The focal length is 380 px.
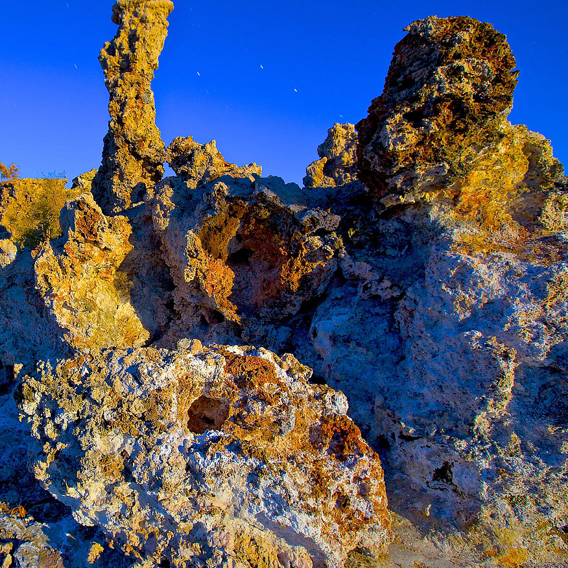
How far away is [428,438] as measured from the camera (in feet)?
13.8

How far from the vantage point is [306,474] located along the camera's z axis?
354 centimetres

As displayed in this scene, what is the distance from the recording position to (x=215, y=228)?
232 inches

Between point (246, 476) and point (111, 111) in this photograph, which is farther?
point (111, 111)

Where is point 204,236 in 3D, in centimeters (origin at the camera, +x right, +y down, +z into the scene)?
(-122, -72, 593)

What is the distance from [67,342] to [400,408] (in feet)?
17.6

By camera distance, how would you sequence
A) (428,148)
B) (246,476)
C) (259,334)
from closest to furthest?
(246,476), (428,148), (259,334)

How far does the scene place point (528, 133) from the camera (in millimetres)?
5031

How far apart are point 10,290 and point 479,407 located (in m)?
8.45

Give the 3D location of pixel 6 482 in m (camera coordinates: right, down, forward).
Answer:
(-3.82, 2.73, 5.26)

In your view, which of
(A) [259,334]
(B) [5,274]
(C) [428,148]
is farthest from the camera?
(B) [5,274]

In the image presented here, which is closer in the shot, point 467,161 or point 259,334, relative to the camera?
point 467,161

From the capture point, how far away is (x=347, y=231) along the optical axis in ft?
19.1

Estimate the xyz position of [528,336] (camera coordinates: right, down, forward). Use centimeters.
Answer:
(255, 55, 384)

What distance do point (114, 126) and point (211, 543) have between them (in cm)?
745

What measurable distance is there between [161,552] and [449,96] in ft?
19.2

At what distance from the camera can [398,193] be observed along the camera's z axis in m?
4.98

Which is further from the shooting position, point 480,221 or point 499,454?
point 480,221

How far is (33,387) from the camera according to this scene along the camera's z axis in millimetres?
3839

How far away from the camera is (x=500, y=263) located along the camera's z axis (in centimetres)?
429

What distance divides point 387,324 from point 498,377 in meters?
1.56

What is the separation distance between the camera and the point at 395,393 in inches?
181

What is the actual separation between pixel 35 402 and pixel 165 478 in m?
1.60
